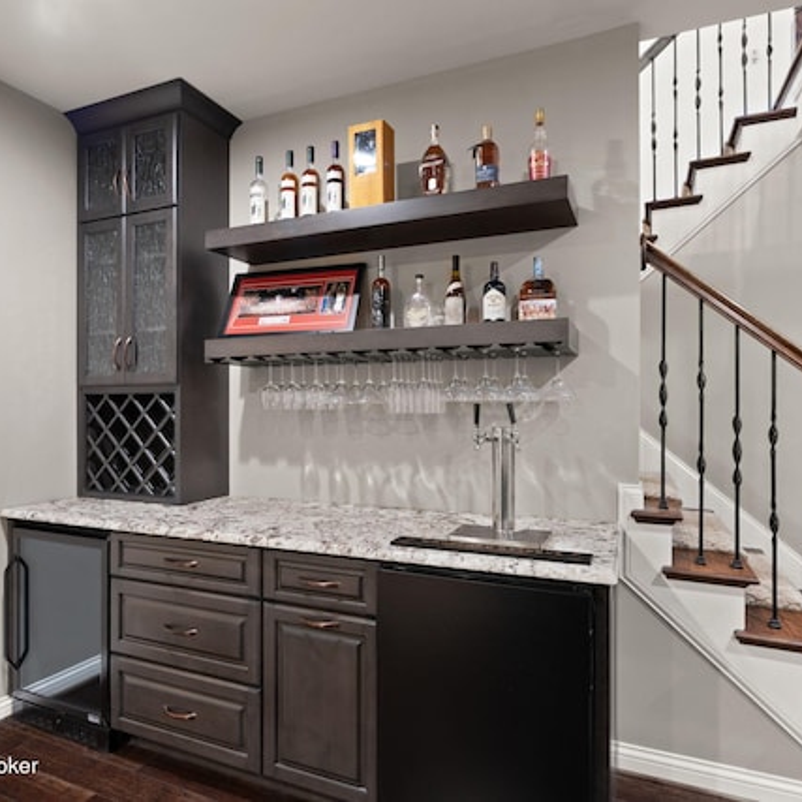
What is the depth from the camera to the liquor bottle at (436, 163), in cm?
220.9
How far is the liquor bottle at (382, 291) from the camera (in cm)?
235.4
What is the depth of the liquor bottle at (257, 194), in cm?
252.5
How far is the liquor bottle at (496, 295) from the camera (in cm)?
210.2
